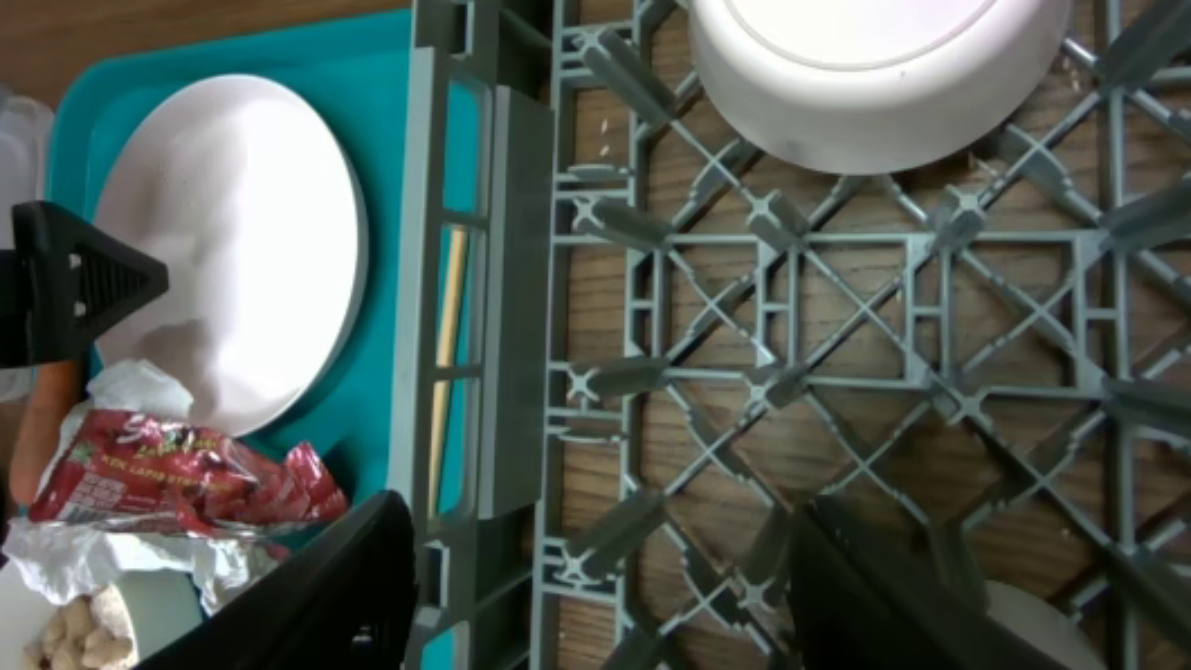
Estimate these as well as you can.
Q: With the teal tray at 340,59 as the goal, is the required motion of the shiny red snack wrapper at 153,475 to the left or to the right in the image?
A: Right
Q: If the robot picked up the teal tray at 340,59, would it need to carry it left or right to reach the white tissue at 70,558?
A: Left
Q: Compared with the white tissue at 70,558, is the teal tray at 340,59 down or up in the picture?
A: Up
